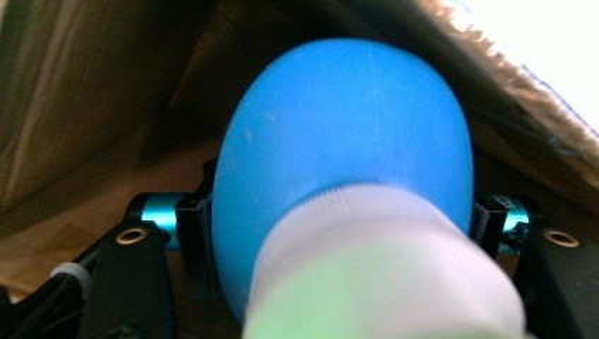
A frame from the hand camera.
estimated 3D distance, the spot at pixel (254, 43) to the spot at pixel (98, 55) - 4.9 in.
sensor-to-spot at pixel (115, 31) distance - 3.3 in.
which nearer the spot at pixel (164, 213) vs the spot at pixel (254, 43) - The spot at pixel (164, 213).
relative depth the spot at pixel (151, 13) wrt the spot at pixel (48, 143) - 0.9 in.
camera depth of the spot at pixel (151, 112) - 6.3 in.
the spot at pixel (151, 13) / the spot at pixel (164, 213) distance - 2.6 in.
